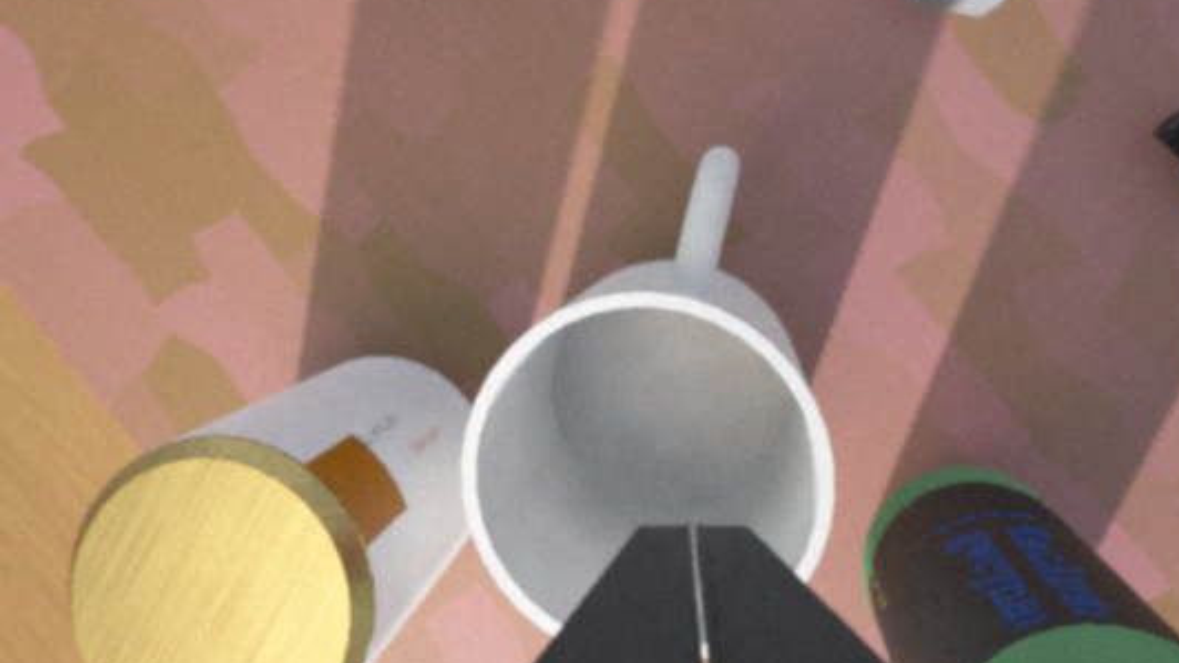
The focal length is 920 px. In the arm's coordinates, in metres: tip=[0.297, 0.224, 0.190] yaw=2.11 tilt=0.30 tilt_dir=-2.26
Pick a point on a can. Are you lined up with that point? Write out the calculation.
Can: pixel (271, 553)
Where the gripper would land: (711, 363)
Offset right in the picture ~ -0.095 m
Offset up in the picture ~ -0.024 m
Picture right, in the arm's axes = (cos(yaw), sin(yaw)) = (cos(2.11), sin(2.11)) = (-0.513, 0.858)
Picture up, in the arm's axes = (-sin(yaw), cos(yaw)) = (-0.858, -0.513)
Move = offset right * picture right + offset up * picture up = -0.095 * (-0.513, 0.858) + (-0.024) * (-0.858, -0.513) = (0.069, -0.069) m
Goal = tip + move = (0.297, 0.224) + (0.069, -0.069) = (0.366, 0.155) m
Distance to move = sqrt(0.069**2 + (-0.069)**2) = 0.098 m
Lined up (within 0.02 m)? 0.098 >= 0.02, so no
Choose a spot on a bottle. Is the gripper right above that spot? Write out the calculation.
Bottle: pixel (1027, 621)
Where the gripper would land: (711, 363)
Offset right in the picture ~ 0.068 m
Offset up in the picture ~ -0.035 m
Picture right, in the arm's axes = (cos(yaw), sin(yaw)) = (cos(2.11), sin(2.11)) = (-0.513, 0.858)
Picture up, in the arm's axes = (-sin(yaw), cos(yaw)) = (-0.858, -0.513)
Move = offset right * picture right + offset up * picture up = 0.068 * (-0.513, 0.858) + (-0.035) * (-0.858, -0.513) = (-0.005, 0.076) m
Goal = tip + move = (0.297, 0.224) + (-0.005, 0.076) = (0.292, 0.300) m
Distance to move = sqrt((-0.005)**2 + 0.076**2) = 0.076 m
Lined up (within 0.02 m)? 0.076 >= 0.02, so no
